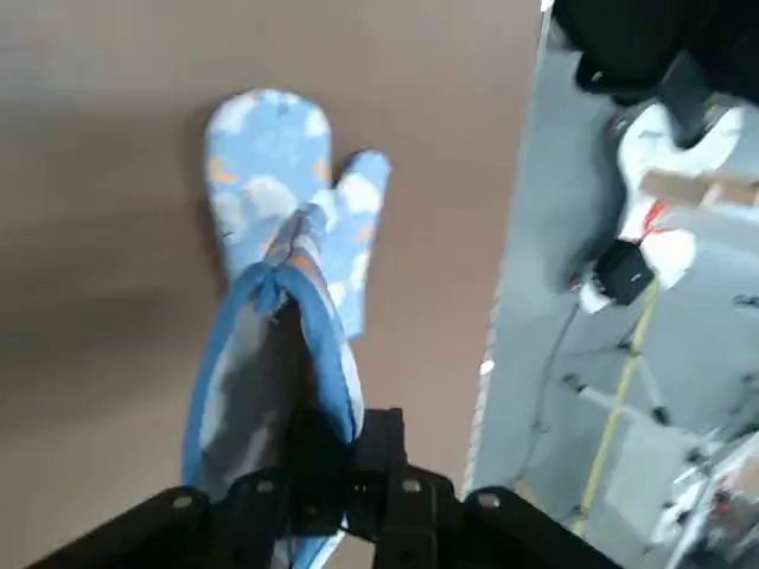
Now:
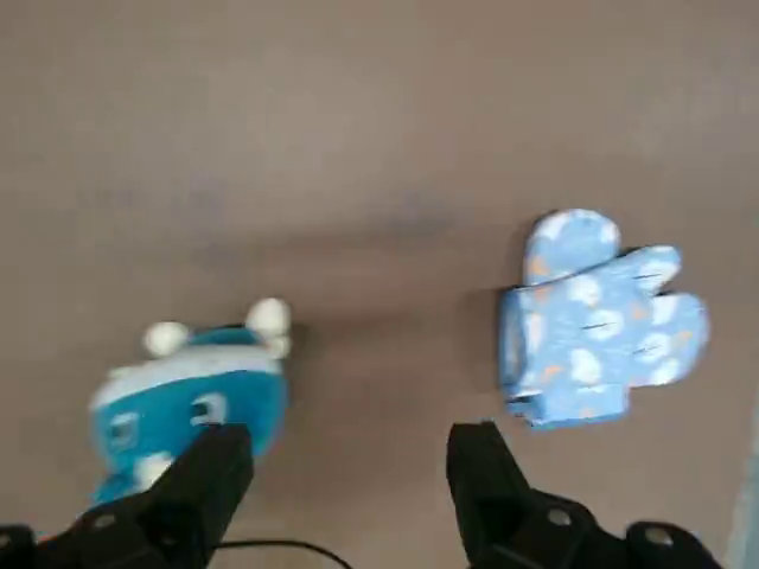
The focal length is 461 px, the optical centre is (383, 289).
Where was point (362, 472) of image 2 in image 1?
[24, 461]
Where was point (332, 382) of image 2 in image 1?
out of view
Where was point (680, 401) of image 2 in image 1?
[421, 309]
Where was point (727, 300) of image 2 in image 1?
[462, 200]
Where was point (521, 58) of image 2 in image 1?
out of view
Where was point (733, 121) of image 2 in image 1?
out of view
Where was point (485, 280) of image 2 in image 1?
[154, 192]
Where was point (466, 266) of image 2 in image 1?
[118, 174]
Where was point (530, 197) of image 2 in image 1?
[201, 71]
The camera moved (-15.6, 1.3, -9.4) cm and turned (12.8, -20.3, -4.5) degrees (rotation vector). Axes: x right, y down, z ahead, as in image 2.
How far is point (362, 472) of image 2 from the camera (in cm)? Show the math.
In image 1: (24, 461)
Lens distortion: small
Corrected for the turn = (24, 461) rotated by (-12.8, 20.3, 4.5) degrees = (202, 523)
Parallax in x = 202 - 362 = -160 px
Pixels from centre = 202 - 383 = -181 px
Depth = (focal length * move right - pixels from centre * move ahead) / parallax = (461 * (-15.6) - (-181) * (-9.4)) / (-160) = (-7191.6 - 1701.4) / (-160) = -8893 / (-160) = 55.6 cm
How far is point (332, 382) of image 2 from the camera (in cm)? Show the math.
In image 1: out of view, so can't triangulate
Depth by eye ≈ 51.2 cm
